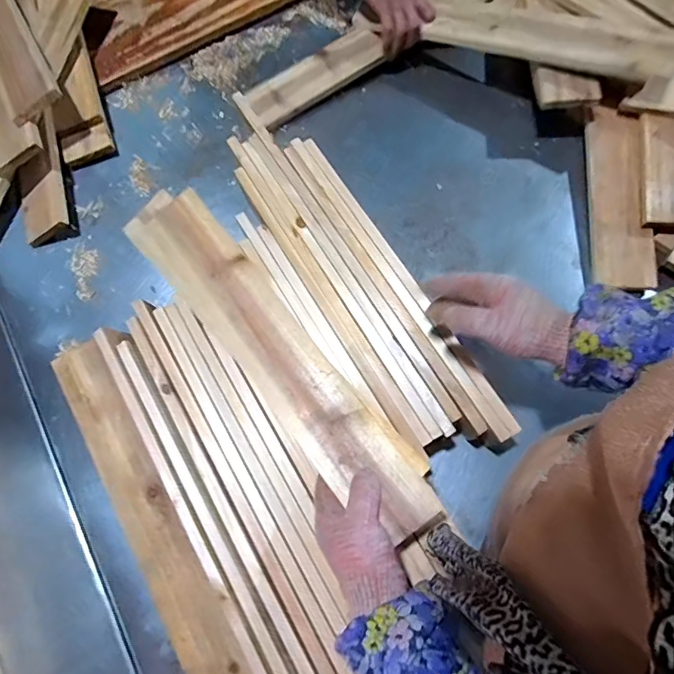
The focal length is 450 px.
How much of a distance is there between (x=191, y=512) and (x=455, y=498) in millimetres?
330

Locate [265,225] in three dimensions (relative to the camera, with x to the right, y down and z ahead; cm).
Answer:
(-9.8, -15.3, 62.0)

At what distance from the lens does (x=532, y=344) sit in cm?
44.1

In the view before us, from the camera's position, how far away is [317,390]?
0.483 metres

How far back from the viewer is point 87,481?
58.3cm

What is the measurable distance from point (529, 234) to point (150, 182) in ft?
1.980

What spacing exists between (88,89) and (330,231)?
0.477 m

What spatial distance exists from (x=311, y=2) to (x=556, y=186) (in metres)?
0.549

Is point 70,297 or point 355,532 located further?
point 70,297

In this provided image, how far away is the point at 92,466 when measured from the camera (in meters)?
0.586

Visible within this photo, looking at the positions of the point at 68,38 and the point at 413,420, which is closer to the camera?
the point at 413,420

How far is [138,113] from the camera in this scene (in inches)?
29.79

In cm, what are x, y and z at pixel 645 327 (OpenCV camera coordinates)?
(26.9, -0.8, 39.5)

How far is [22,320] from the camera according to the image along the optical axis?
2.171 ft

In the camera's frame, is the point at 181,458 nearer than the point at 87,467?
Yes

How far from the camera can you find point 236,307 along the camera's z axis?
1.727ft

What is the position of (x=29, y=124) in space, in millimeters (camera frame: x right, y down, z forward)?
(-431, -297, 634)

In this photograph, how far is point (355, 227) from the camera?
61.3cm

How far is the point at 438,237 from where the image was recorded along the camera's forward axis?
0.694 metres

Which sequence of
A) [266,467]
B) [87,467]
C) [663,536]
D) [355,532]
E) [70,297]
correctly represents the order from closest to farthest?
[663,536], [355,532], [266,467], [87,467], [70,297]

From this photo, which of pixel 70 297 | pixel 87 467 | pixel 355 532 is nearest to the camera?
pixel 355 532

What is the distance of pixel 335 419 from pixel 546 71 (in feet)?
1.999

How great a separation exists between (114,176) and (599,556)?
2.578 feet
